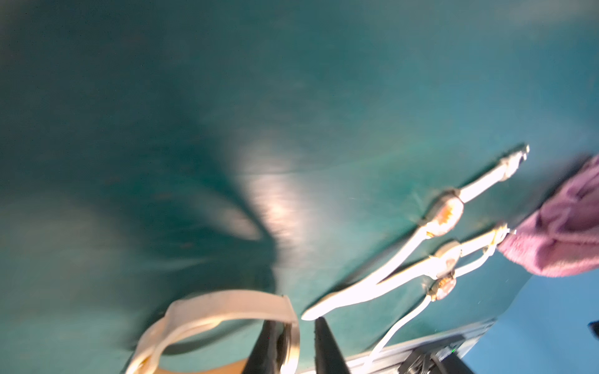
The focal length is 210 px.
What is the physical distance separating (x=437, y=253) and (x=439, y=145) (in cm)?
10.5

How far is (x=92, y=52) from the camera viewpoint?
5.0 centimetres

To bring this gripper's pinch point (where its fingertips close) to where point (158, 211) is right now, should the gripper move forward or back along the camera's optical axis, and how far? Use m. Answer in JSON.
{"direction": "back", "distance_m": 0.022}

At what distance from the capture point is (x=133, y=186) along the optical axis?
66 mm

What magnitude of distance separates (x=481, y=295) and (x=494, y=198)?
0.798 feet

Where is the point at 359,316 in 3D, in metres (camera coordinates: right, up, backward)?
(0.055, -0.091, -0.181)

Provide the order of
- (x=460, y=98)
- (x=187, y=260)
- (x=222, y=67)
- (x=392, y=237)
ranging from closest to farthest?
(x=222, y=67) < (x=187, y=260) < (x=460, y=98) < (x=392, y=237)

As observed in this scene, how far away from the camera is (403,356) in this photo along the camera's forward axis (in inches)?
12.31

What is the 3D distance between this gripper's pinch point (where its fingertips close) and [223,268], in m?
0.040

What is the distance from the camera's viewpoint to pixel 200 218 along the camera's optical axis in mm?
80

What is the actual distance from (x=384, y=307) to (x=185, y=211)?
0.631 ft

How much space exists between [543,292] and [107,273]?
74.3 centimetres

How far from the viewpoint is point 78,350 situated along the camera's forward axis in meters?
0.085

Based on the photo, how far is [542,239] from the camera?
0.233 m

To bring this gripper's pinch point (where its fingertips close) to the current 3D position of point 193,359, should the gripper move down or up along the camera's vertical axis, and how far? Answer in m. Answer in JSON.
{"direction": "down", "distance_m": 0.035}

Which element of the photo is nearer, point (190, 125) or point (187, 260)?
point (190, 125)

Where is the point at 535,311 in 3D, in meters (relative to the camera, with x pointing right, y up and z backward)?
(0.538, -0.224, -0.466)

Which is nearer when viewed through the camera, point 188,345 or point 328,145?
point 328,145

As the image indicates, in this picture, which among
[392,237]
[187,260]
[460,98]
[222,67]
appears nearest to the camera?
[222,67]

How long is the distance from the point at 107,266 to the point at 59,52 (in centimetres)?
6.1

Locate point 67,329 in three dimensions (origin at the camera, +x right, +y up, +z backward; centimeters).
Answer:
(-8.7, -4.5, -7.9)

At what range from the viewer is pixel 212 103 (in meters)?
0.065

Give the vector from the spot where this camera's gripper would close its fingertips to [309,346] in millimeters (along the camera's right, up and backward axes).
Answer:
(11, -56, -71)

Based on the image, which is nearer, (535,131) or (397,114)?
(397,114)

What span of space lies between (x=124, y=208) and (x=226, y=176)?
33 millimetres

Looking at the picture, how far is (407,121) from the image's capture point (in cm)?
10.1

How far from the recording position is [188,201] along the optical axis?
7.5 cm
